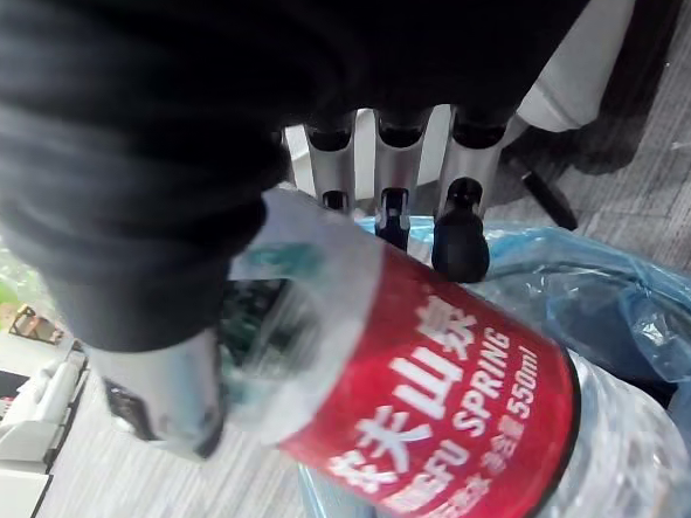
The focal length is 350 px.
Check whether the distance from the camera to point 401,509 exceeds 220 mm. Write 1 for yes and 0 for no.
Answer:
0
What is the distance between the camera and point 640,216? (Unit: millimeters)
Answer:
About 437 mm
Guess how far point 562,494 is from the lens. (Unit: millimeters)
Answer:
About 91 mm
